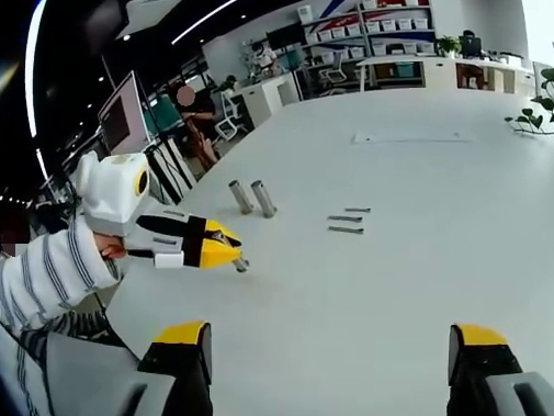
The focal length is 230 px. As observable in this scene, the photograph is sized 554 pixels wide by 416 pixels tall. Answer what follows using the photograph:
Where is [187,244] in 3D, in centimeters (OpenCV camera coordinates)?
(-9.5, 3.6, 23.0)

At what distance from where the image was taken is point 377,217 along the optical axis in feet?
1.004

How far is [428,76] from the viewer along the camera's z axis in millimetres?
1926

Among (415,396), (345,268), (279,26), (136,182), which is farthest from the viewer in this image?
(279,26)

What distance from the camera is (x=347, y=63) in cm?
403.2

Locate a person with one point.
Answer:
(190, 111)

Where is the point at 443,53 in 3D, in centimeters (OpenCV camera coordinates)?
(197.9, -208.9, 192.3)

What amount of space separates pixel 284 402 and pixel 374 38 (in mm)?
5337

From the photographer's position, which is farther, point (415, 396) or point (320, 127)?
point (320, 127)

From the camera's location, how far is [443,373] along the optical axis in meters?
0.125

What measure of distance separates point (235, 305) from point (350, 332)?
0.151 meters

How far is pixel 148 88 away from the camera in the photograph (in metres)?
1.610

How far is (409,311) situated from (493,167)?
0.333m

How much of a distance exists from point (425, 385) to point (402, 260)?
5.82 inches

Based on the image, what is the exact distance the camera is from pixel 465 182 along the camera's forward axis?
11.28 inches

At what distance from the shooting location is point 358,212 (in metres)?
0.330

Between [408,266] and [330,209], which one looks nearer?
[408,266]

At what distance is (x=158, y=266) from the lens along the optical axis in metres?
0.212
